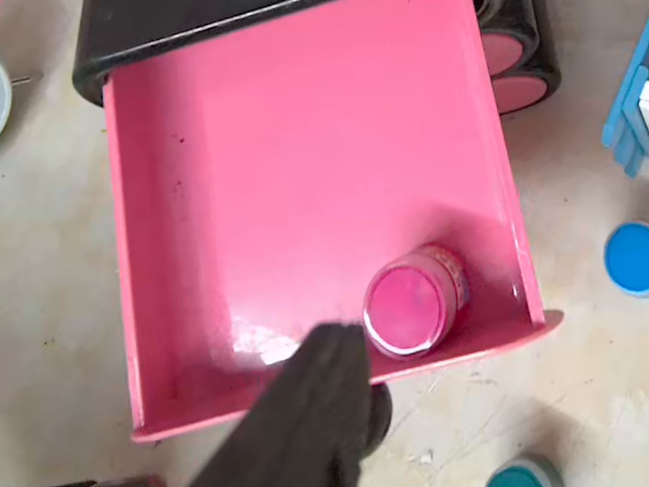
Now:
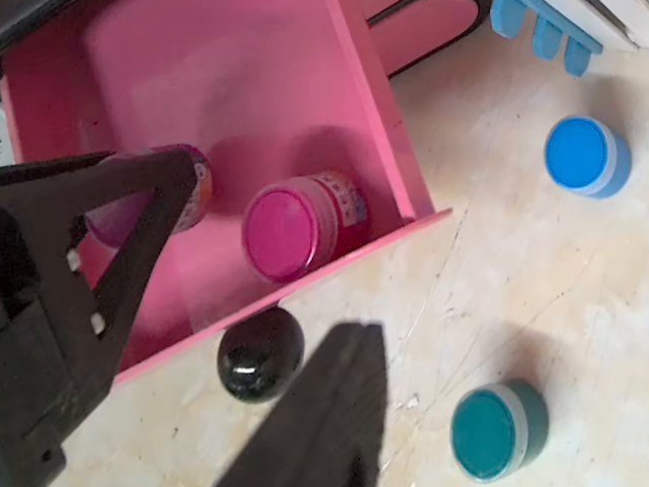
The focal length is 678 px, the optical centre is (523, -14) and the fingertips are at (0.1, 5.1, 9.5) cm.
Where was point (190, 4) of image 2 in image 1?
[321, 58]
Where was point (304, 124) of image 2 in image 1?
[424, 198]
